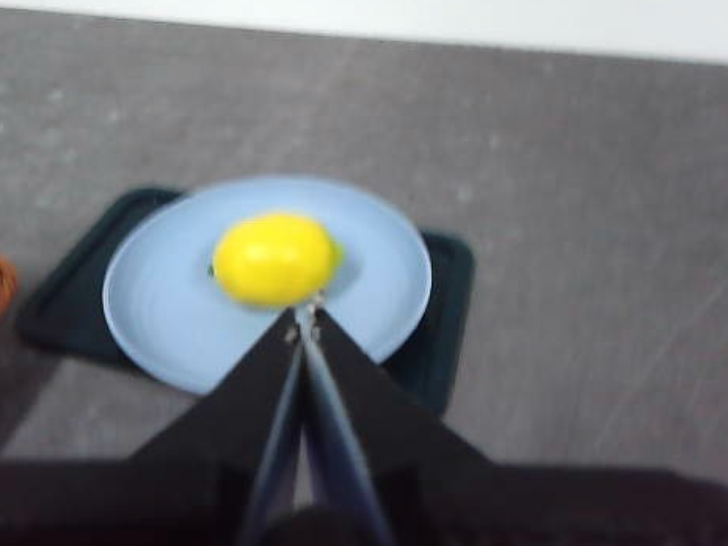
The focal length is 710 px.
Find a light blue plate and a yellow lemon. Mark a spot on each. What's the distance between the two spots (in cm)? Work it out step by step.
Light blue plate: pixel (174, 323), depth ≈ 44.0 cm
Yellow lemon: pixel (276, 258), depth ≈ 41.9 cm
Gap across the image ≈ 7.7 cm
Depth gap = 44.0 − 41.9 = 2.1 cm
Straight-line distance = √(gap across the image² + depth gap²) = √(7.7² + 2.1²) = 8.0 cm
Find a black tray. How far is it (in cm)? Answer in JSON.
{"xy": [60, 317], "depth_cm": 45.6}
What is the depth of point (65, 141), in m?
0.64
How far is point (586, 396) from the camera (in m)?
0.40
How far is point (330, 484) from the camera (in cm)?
10.0
